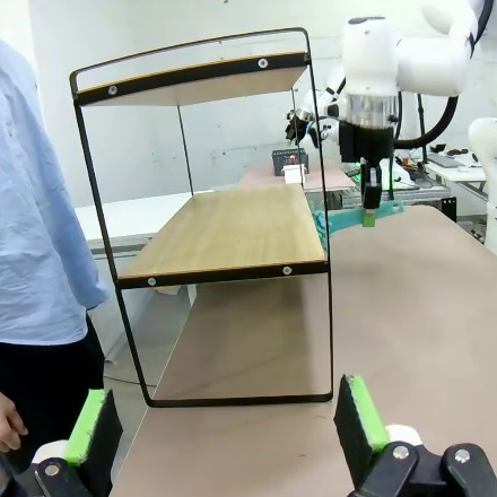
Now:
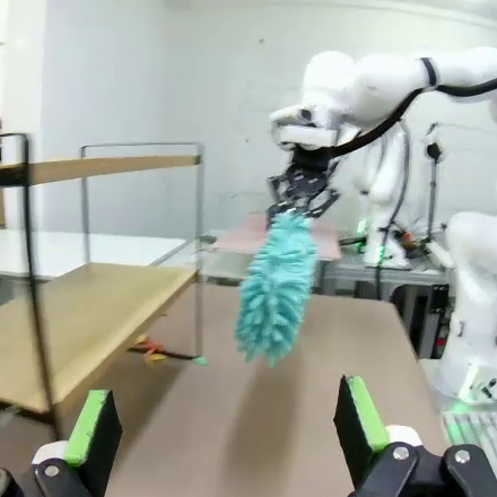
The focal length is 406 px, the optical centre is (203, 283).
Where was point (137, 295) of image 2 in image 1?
[274, 200]
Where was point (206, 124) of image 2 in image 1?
hidden
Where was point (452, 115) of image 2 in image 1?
hidden
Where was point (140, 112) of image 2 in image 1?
hidden
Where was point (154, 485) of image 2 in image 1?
[346, 349]
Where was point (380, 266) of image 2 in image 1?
[391, 188]
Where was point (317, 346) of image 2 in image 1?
[394, 240]
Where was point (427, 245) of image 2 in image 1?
[425, 166]
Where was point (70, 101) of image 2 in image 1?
[63, 81]
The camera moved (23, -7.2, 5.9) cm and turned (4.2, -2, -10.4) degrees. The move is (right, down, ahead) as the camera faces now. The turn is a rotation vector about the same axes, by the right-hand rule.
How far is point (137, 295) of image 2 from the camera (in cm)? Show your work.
Match in image 1: (274, 200)
Lens distortion: small
With the camera's turn undone = (274, 200) rotated by (-4.2, 2, 10.4) degrees = (299, 245)
Shift in x = 299 - 137 = 162 px
Pixels from centre = 299 - 203 = 96 px
Depth = (focal length · move right - pixels from centre · move ahead) / shift = (406 · 23 - 96 · 5.9) / 162 = (9338 - 566.4) / 162 = 8771.6 / 162 = 54.1 cm
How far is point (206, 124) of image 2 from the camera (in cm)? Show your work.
Match in image 1: hidden, so can't triangulate
Depth ≈ 329.1 cm
